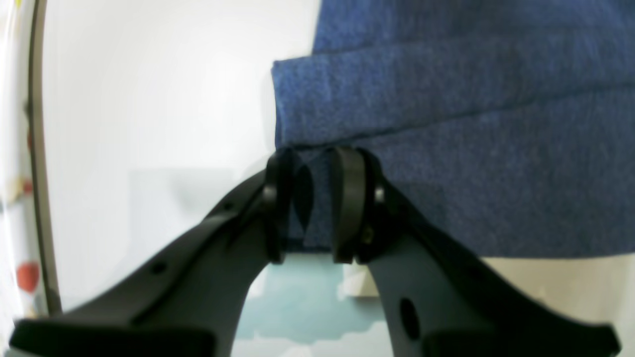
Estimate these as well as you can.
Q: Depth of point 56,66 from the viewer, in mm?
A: around 112mm
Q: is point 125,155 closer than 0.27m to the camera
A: yep
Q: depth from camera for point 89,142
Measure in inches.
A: around 4.7in
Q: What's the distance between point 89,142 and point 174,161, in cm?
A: around 3.8cm
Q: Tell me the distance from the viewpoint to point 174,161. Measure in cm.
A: around 12.4cm
